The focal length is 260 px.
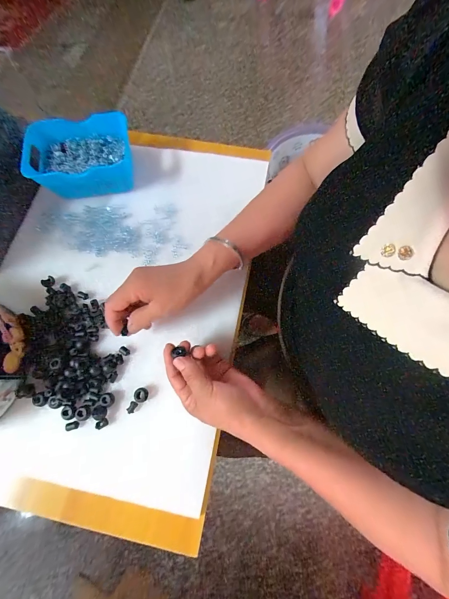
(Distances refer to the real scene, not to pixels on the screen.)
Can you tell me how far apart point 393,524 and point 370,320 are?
0.20 meters

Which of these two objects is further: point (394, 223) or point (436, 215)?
point (394, 223)

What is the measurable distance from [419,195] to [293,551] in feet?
3.07

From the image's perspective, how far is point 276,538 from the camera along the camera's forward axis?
0.72 meters

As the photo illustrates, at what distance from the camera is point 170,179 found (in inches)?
17.39

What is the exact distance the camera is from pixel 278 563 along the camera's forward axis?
27.78 inches

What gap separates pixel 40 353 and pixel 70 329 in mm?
46

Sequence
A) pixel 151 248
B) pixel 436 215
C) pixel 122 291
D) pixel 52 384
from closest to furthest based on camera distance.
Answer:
pixel 436 215 → pixel 122 291 → pixel 52 384 → pixel 151 248

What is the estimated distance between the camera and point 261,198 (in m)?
0.35

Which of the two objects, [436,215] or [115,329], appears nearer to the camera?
[436,215]

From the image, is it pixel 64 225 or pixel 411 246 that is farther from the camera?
pixel 64 225

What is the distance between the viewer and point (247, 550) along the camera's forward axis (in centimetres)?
71.7

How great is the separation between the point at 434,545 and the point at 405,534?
0.02m

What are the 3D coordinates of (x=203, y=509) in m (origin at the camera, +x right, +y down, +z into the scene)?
(-0.025, 0.250, 0.309)

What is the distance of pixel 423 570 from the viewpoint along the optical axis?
23.3 cm

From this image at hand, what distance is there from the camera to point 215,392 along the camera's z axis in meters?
0.29

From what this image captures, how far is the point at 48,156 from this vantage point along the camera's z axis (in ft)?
1.30

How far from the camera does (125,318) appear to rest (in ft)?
1.02

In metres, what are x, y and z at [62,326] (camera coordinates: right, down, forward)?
(-0.223, 0.038, 0.358)

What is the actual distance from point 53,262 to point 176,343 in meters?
0.23

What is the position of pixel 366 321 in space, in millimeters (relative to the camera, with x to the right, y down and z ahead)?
(105, 16, 191)

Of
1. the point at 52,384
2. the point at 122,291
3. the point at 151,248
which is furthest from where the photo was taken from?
the point at 151,248

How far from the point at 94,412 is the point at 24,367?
0.11 m
